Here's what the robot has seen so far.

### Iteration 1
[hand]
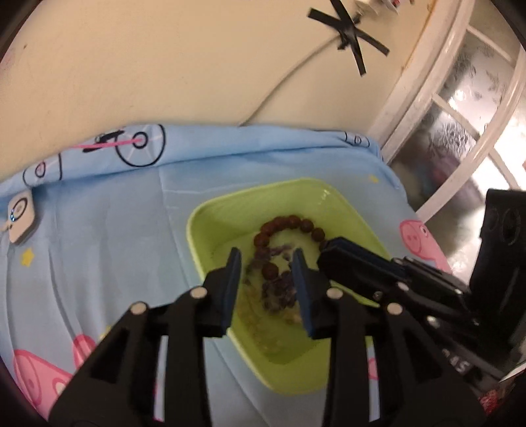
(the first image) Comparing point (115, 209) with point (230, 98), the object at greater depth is point (230, 98).
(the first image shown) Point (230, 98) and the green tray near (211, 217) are 18.7 centimeters apart.

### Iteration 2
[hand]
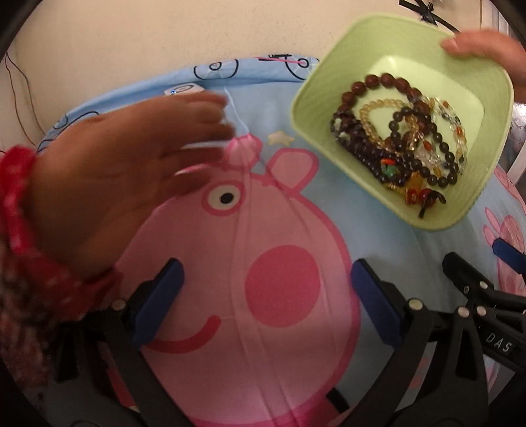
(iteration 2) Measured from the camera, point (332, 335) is 8.9 centimeters away.
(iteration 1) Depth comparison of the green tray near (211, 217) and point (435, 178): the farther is point (435, 178).
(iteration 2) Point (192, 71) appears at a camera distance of 28.6 centimeters.
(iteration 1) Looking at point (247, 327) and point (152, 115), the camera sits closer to point (247, 327).
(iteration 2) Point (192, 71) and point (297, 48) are 20.1 centimeters apart.
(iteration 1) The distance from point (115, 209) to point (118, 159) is 6.6 centimeters.
